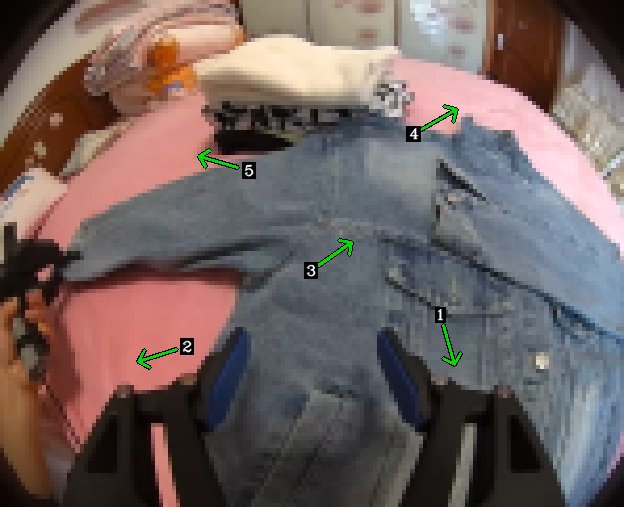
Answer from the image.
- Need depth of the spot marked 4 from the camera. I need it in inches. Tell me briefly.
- Roughly 15.6 inches from the viewpoint.
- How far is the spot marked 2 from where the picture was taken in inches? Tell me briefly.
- Approximately 6.5 inches.
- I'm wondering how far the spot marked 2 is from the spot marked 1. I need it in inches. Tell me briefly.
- My estimate is 10.6 inches.
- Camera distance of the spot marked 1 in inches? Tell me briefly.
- Roughly 5.7 inches from the viewpoint.
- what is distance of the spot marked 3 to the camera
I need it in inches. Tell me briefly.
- I'd estimate 7.9 inches.
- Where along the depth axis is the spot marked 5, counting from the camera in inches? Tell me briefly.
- 13.6 inches or so.
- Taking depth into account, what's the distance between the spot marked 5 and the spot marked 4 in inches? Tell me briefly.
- Just about 22.4 inches.
